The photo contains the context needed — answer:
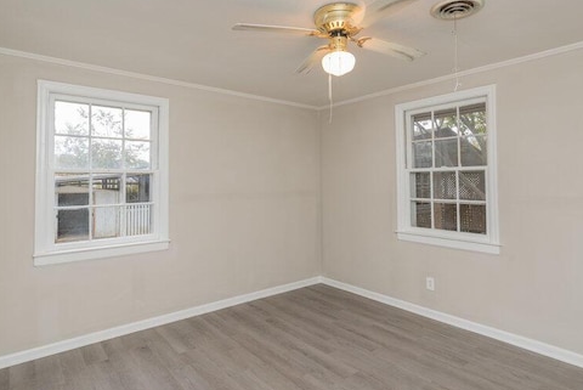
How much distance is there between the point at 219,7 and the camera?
223 centimetres

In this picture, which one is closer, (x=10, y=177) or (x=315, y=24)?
(x=315, y=24)

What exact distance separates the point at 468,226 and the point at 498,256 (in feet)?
1.36

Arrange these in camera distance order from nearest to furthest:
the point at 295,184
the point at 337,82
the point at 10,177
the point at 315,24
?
the point at 315,24 → the point at 10,177 → the point at 337,82 → the point at 295,184

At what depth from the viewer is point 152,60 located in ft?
10.5

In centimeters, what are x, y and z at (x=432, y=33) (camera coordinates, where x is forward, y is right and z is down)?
(258, 102, -116)

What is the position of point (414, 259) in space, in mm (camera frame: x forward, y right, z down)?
(4025, 1349, 697)

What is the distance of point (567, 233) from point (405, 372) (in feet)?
5.56

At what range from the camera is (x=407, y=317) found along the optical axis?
12.8 ft

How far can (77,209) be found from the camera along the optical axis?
11.2 feet

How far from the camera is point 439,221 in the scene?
3.89 metres

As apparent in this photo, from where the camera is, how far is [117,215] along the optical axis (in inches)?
144

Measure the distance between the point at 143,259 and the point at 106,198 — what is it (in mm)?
690

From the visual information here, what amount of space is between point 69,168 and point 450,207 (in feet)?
12.0

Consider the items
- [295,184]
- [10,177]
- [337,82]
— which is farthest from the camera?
[295,184]

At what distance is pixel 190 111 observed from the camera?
3.99m

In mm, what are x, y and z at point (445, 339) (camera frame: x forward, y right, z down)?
(3369, 1399, 1307)

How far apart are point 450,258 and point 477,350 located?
0.88 metres

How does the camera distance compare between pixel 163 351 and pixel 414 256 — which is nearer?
pixel 163 351

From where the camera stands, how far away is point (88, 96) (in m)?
3.41

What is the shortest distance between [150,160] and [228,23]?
1.91 meters

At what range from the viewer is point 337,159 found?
194 inches

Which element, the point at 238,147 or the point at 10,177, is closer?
the point at 10,177
